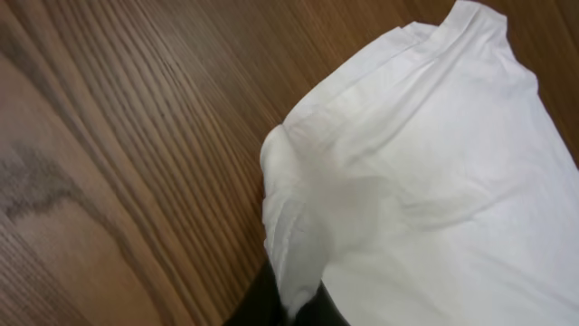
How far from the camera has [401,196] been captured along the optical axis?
0.284 m

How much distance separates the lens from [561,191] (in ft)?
1.275

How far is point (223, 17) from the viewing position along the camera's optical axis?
246 mm

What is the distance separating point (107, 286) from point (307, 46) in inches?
9.89

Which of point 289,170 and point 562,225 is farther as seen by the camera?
point 562,225

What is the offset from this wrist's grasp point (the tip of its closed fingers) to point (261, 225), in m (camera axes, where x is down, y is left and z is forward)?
(0.017, 0.023, 0.149)

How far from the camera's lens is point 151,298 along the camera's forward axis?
0.213m

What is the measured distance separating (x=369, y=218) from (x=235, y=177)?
12.5 cm

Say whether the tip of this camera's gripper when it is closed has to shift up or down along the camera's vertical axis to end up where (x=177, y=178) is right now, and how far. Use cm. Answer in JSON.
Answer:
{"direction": "up", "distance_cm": 2.2}

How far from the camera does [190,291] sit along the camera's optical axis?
22.2 centimetres

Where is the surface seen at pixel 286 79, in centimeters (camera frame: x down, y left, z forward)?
(-7.5, 0.4, 26.2)

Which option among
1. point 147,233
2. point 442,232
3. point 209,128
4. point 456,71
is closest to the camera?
point 147,233

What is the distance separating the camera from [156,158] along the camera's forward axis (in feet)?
0.723

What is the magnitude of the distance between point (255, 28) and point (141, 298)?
233 millimetres

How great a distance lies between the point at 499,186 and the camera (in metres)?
0.343

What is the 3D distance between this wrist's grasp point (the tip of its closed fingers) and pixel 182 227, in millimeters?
153

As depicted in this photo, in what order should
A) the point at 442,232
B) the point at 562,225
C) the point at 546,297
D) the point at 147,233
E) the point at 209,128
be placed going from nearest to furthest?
the point at 147,233
the point at 209,128
the point at 442,232
the point at 546,297
the point at 562,225

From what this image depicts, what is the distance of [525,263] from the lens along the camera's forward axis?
0.348 meters

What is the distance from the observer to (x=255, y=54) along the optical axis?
0.253 meters

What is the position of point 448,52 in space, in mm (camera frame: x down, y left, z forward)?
(-127, -181, 334)

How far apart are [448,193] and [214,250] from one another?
9.46 inches

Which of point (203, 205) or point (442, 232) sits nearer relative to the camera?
point (203, 205)

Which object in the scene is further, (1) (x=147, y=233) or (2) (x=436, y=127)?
(2) (x=436, y=127)

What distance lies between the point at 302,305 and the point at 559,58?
0.540 metres

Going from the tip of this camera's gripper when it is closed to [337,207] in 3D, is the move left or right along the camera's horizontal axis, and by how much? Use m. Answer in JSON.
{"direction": "right", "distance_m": 0.042}

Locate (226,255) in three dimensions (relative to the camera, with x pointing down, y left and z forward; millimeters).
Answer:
(73, 51, 233)

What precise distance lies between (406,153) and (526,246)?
0.215 m
